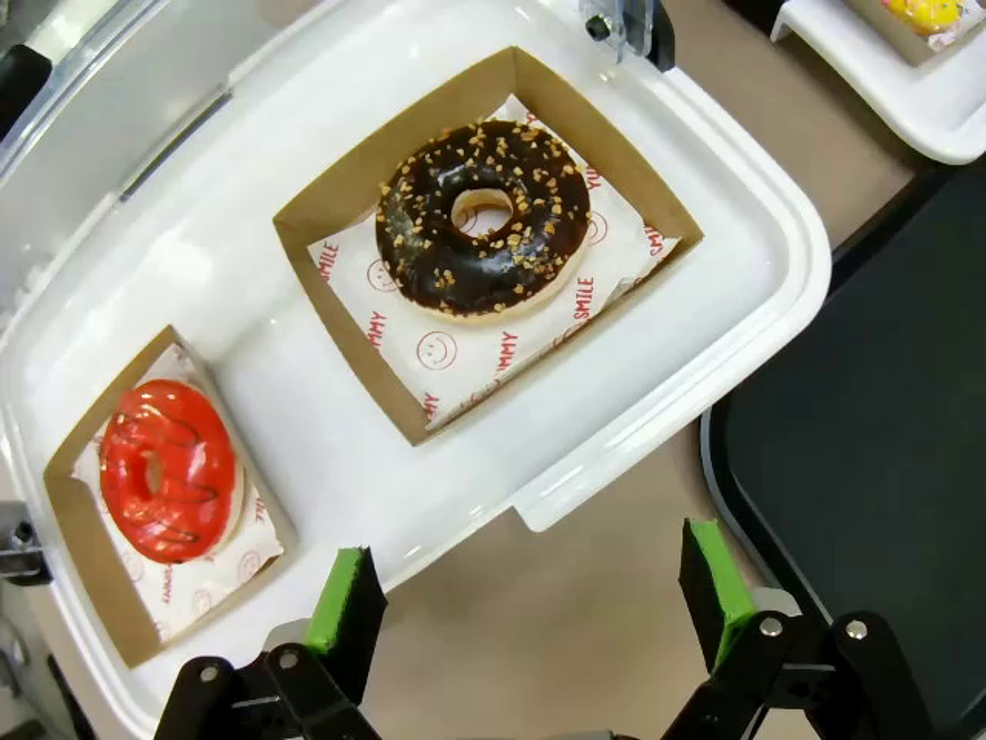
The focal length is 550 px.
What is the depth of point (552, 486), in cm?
22.2
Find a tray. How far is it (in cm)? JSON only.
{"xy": [182, 253], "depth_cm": 28.1}
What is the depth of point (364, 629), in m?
0.124
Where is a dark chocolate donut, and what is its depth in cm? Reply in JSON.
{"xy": [464, 276], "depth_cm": 21.3}
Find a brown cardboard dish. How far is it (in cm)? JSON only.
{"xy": [341, 196], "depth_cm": 24.6}
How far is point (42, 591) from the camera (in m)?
0.281
